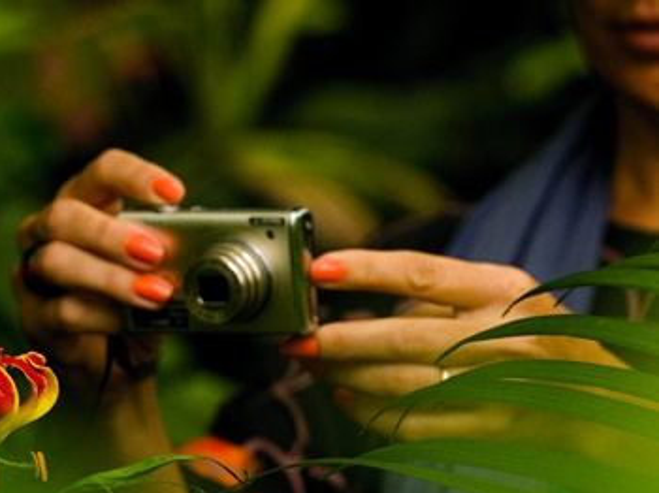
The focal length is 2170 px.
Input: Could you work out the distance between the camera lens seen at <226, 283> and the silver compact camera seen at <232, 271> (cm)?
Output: 1.0
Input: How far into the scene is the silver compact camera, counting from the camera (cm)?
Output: 102.9
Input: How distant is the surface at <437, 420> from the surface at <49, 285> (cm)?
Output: 21.7
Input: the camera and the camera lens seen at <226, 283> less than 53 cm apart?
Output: No
